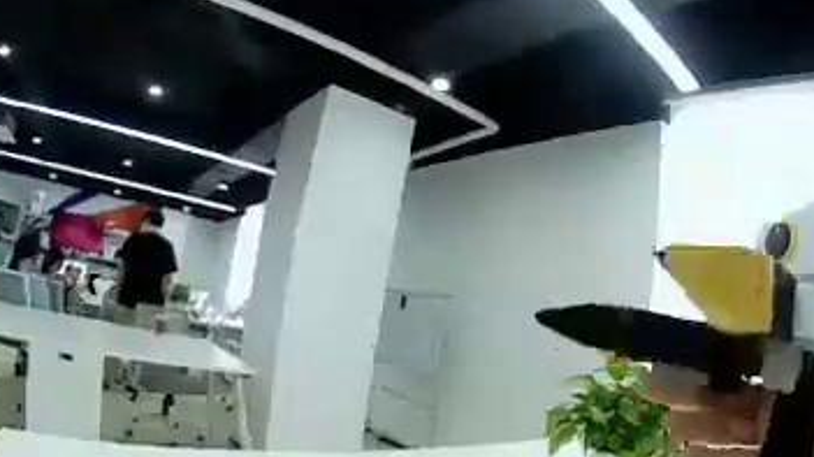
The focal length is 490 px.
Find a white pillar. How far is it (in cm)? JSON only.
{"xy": [346, 144], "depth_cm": 301.4}
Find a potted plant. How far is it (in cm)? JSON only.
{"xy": [620, 423], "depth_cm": 106.1}
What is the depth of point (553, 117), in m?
3.306
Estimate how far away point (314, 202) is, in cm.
288.1
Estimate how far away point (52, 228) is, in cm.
377.2
